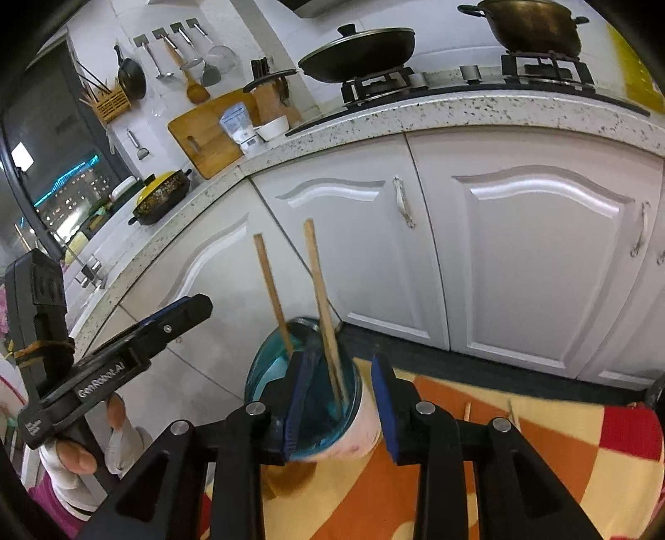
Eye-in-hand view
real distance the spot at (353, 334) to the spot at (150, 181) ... 99.9 cm
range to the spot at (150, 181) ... 68.6 cm
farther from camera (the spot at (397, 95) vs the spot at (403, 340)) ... the spot at (403, 340)
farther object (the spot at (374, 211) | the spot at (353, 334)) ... the spot at (353, 334)
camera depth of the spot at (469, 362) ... 71.8 cm
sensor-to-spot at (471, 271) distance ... 47.2 cm
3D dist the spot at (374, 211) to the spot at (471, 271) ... 23.6 cm
